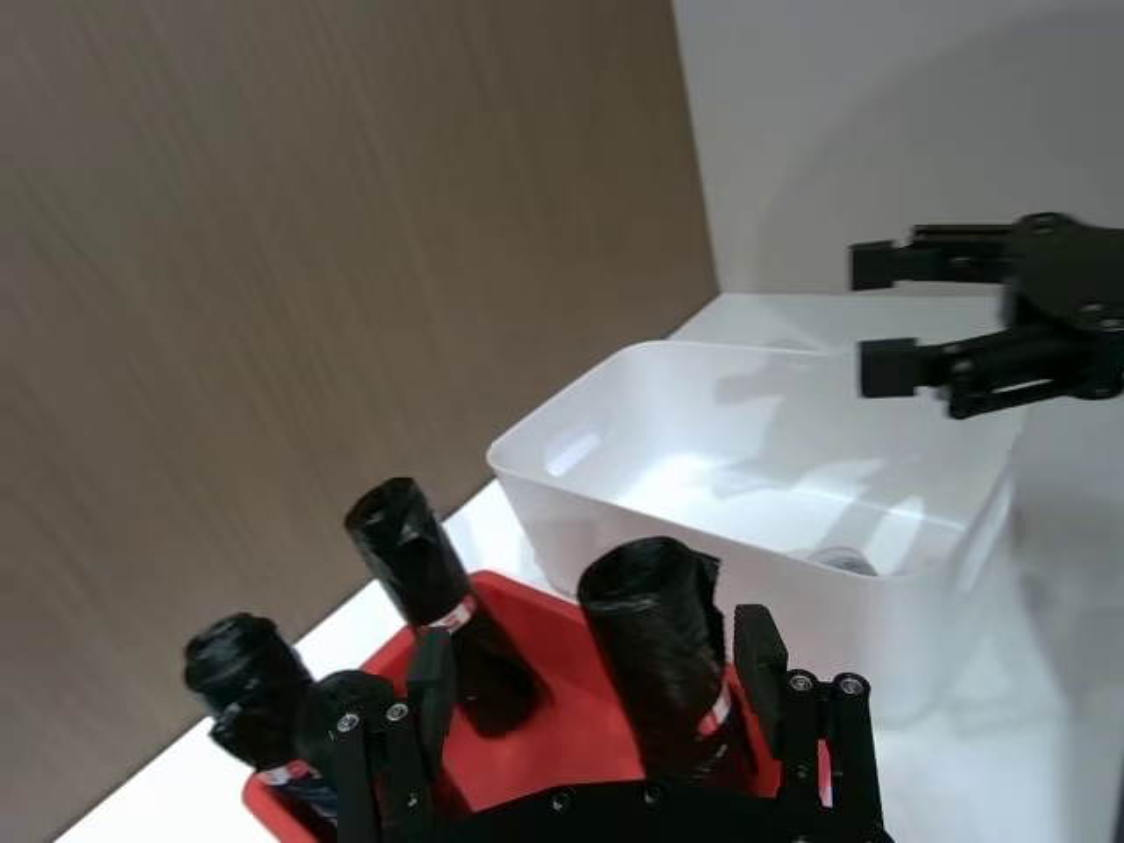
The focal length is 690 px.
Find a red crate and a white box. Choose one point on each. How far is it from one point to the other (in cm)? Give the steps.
Red crate: pixel (575, 742), depth ≈ 38.9 cm
White box: pixel (750, 455), depth ≈ 56.3 cm
Difference in the image plane ≈ 21.0 cm
Depth difference = 56.3 - 38.9 = 17.4 cm
Distance = sqrt(difference in the image plane^2 + depth difference^2) = sqrt(21.0^2 + 17.4^2) = 27.3 cm
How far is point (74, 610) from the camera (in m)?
0.42
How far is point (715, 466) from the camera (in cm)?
58.4
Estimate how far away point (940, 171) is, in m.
0.68
